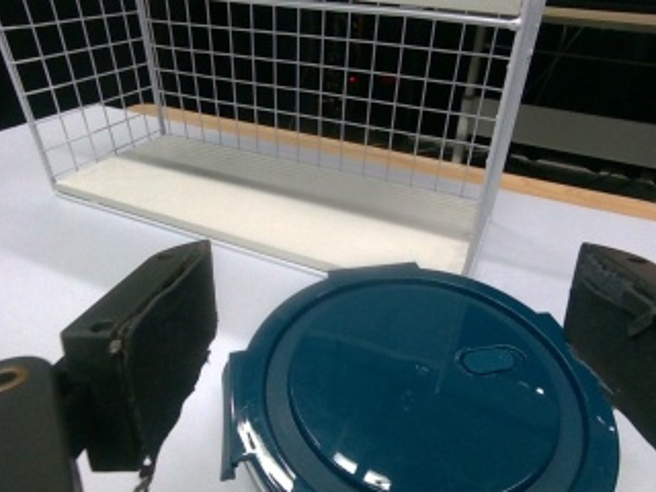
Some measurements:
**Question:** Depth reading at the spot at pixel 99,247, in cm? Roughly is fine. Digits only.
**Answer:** 37

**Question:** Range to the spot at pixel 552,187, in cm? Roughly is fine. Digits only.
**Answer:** 53

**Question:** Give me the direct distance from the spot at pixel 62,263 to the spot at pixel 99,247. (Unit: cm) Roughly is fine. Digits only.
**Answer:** 3

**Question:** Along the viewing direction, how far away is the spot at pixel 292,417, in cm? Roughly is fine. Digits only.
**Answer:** 17

